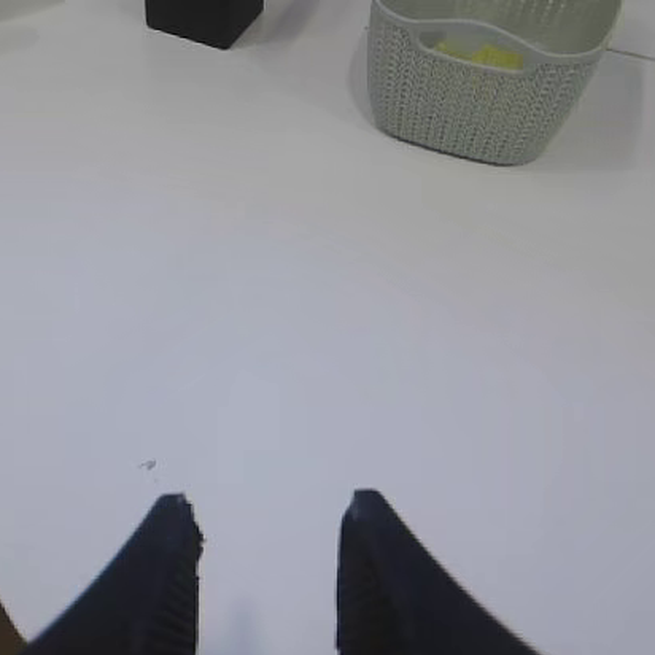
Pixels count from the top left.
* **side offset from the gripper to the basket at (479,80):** Right by 14.2 centimetres
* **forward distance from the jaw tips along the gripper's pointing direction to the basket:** 41.3 centimetres
